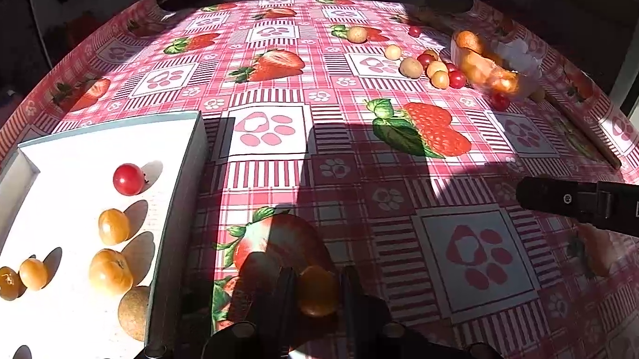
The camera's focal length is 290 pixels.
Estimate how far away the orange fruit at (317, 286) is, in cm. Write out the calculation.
True span ≈ 2.2 cm
Endpoints: (317, 265), (317, 317)
Apparent span = 317 - 265 = 52 px
Distance from the camera = focal length · true span / apparent span = 290 · 2.2 / 52 = 12.3 cm
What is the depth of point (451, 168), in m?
0.19
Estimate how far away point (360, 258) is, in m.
0.15
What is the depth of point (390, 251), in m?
0.15
